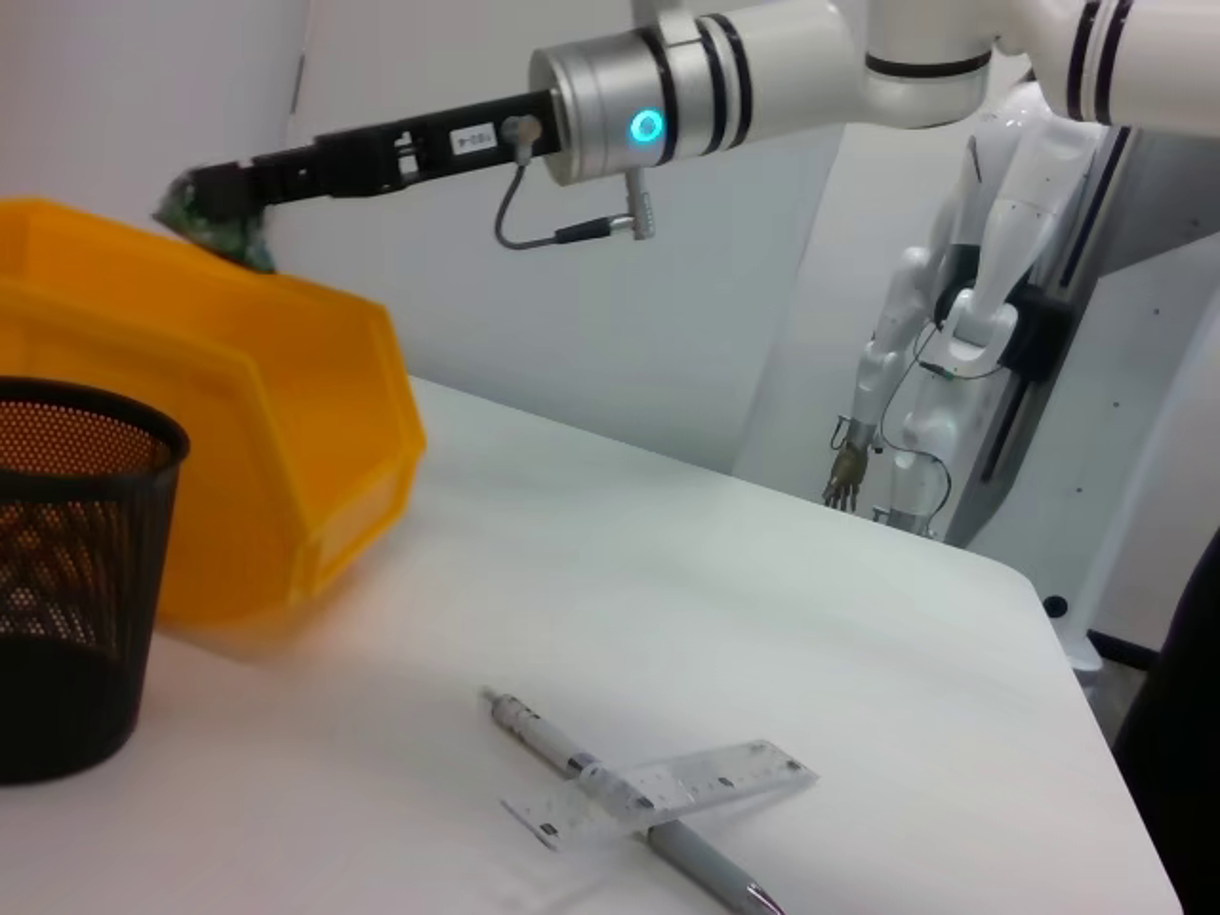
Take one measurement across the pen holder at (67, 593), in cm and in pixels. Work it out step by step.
Actual span ≈ 12.3 cm
Edges: (95, 389), (95, 765)
Span in pixels = 765 - 389 = 376 px
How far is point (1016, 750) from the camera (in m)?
0.56
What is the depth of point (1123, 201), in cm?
192.2
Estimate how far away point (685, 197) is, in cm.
85.3
